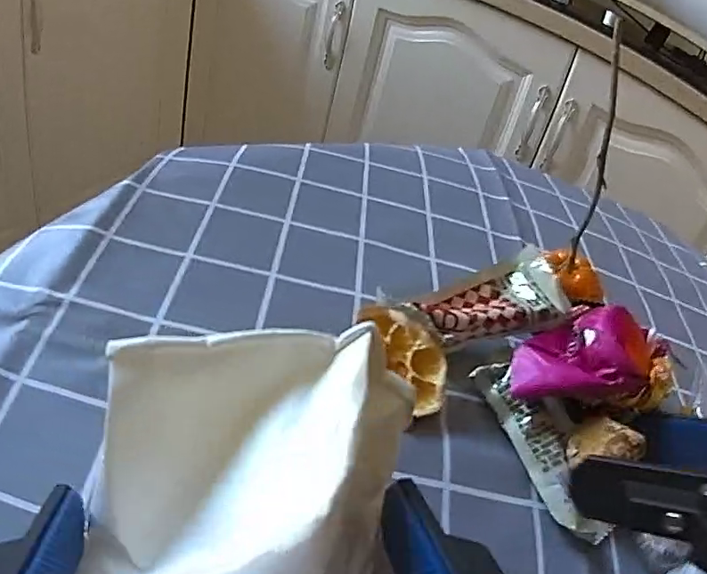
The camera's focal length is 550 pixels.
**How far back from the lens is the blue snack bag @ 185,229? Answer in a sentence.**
The camera can't see the blue snack bag from here.

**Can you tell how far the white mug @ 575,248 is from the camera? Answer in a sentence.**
This image doesn't seem to have a white mug in it.

